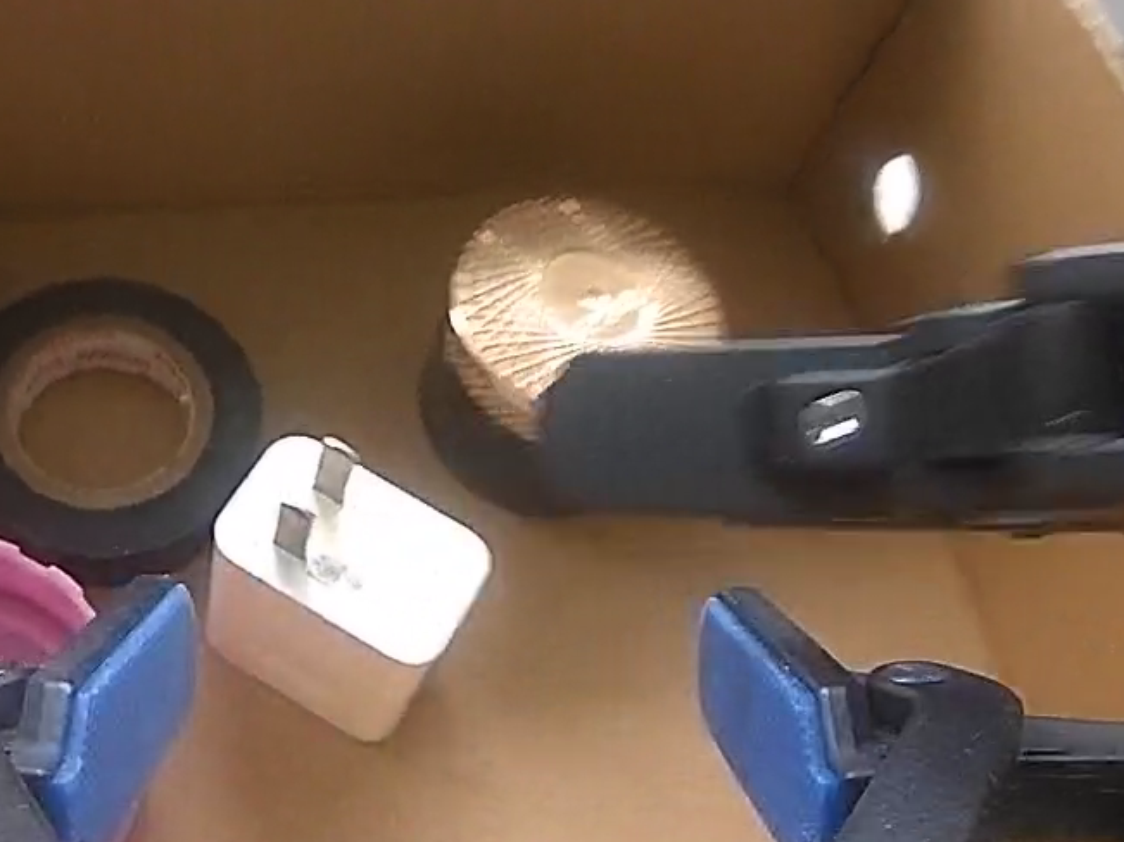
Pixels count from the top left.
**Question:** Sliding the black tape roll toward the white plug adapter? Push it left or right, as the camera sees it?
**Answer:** right

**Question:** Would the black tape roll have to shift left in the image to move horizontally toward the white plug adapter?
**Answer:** no

